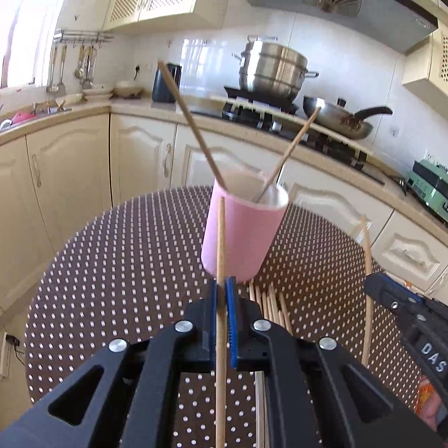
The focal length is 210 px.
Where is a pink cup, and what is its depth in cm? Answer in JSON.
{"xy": [252, 224], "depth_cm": 20.2}
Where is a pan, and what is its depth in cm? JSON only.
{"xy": [333, 117], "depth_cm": 60.0}
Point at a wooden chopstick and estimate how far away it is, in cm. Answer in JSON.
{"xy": [208, 158], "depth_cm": 19.6}
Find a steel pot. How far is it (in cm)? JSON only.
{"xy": [271, 69], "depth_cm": 62.0}
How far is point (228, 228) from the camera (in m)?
0.212
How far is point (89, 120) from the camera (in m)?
0.706
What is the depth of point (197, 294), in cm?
23.1
